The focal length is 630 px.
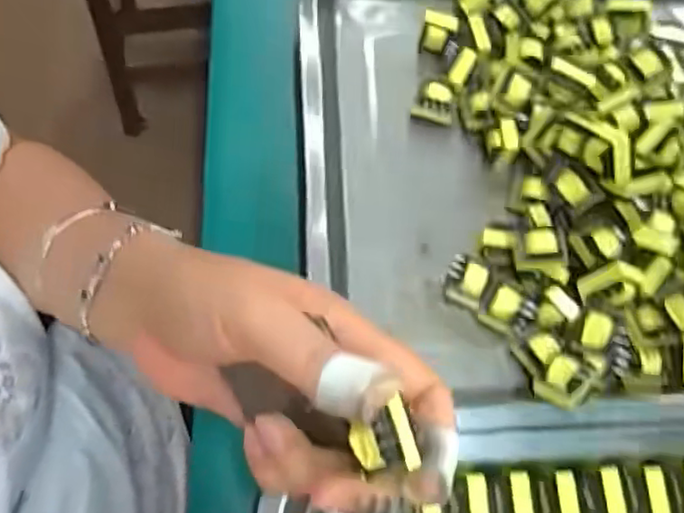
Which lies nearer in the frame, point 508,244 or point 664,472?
point 664,472

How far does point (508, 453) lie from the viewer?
0.937 ft

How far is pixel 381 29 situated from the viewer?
0.390m

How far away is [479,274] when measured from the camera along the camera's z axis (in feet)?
1.058

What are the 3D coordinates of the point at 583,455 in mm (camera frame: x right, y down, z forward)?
(110, 91, 285)

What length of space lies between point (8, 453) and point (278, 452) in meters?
0.149

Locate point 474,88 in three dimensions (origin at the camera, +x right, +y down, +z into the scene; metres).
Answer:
(0.077, -0.098, 0.364)

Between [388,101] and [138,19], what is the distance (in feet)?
2.919

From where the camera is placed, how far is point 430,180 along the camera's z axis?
1.187 feet

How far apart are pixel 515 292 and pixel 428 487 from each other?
148 mm

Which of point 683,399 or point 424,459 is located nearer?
point 424,459

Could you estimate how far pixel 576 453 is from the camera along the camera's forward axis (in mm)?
285

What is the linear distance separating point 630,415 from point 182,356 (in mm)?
207

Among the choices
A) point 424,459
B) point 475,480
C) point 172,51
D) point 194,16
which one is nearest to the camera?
point 424,459

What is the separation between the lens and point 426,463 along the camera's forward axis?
19.7cm

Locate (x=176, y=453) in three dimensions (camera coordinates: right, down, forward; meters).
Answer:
(-0.111, 0.132, 0.421)

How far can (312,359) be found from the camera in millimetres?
201

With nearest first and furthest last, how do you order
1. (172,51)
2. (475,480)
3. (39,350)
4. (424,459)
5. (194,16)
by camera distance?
(424,459) < (475,480) < (39,350) < (194,16) < (172,51)

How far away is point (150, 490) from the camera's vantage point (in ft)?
1.273

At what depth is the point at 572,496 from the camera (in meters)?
0.278

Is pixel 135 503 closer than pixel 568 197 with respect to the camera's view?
No

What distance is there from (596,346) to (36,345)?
27.7 cm

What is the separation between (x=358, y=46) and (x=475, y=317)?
184 millimetres
